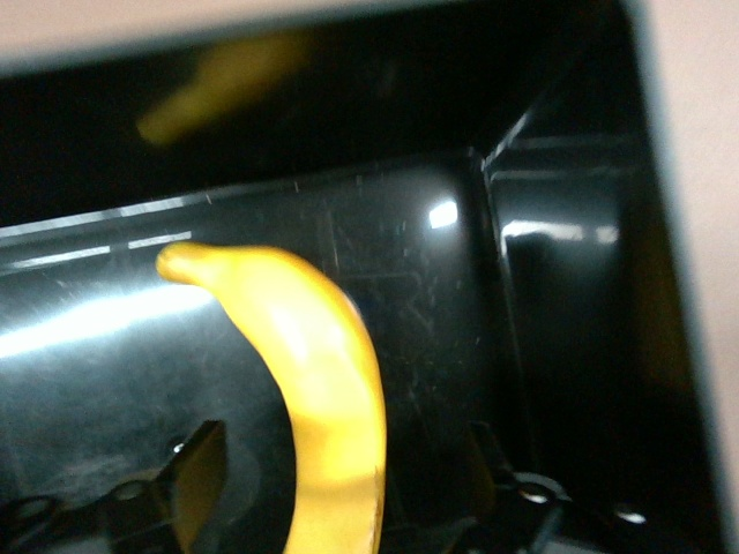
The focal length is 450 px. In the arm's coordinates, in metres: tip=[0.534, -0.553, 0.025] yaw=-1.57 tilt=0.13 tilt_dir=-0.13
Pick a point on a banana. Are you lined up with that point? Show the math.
Banana: pixel (346, 463)
Where the gripper would land: (345, 451)
Error right in the picture ≈ 0.002 m
Error up in the picture ≈ 0.002 m
Picture right, in the arm's axes = (cos(yaw), sin(yaw)) = (cos(-1.57), sin(-1.57)) = (0.001, -1.000)
Picture up, in the arm's axes = (-sin(yaw), cos(yaw)) = (1.000, 0.001)
Move = error right × picture right + error up × picture up = 0.002 × (0.001, -1.000) + 0.002 × (1.000, 0.001) = (0.002, -0.002) m
Target = tip + move = (0.534, -0.553) + (0.002, -0.002) = (0.536, -0.555) m
Distance to move = √(0.002² + (-0.002)²) = 0.003 m
Lined up (within 0.02 m)? 0.003 < 0.02, so yes
